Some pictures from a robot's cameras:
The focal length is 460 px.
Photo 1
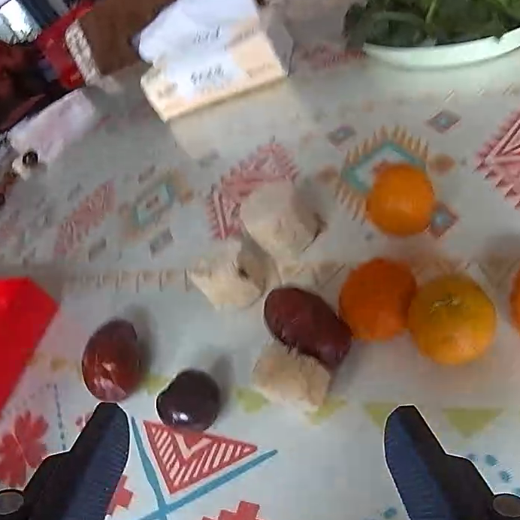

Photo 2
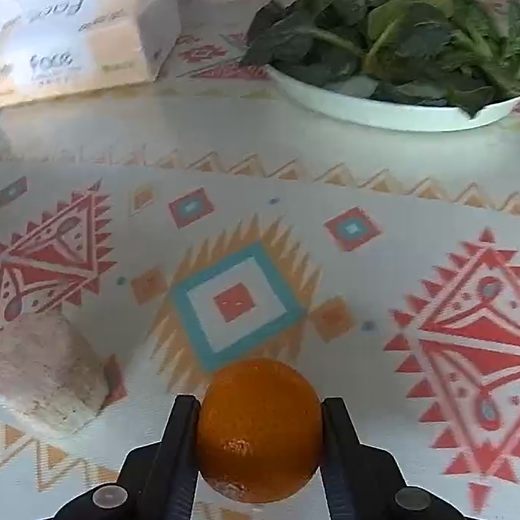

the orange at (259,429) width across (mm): 29
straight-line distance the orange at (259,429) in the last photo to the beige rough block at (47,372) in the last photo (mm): 66
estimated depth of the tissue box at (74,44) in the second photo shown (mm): 256
